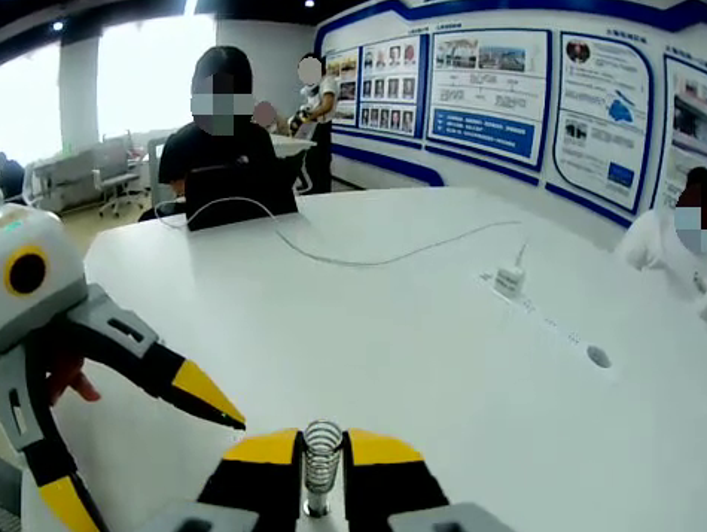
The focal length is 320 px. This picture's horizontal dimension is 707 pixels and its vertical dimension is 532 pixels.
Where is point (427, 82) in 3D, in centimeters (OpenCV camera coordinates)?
(73.3, -172.4, 254.0)

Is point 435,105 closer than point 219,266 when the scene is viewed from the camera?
No

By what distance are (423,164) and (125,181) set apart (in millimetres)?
3261

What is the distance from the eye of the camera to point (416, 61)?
257.1 centimetres

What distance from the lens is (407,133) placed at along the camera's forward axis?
2.98 metres

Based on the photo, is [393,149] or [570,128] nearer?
[570,128]

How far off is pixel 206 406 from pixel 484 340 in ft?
0.95

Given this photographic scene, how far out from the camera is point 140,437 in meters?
0.17

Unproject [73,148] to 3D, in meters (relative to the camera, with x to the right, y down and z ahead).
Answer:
(-3.714, -1.698, 2.743)

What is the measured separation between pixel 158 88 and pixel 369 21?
2.88 metres

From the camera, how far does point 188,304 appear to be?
333 millimetres

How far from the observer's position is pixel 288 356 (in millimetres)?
279

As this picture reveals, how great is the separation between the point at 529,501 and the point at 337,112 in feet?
14.73

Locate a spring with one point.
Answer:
(319, 462)

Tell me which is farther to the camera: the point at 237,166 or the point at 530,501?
the point at 237,166

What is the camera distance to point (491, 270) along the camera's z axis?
0.48m

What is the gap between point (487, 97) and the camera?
2062 millimetres

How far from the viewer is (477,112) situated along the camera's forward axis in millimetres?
2197
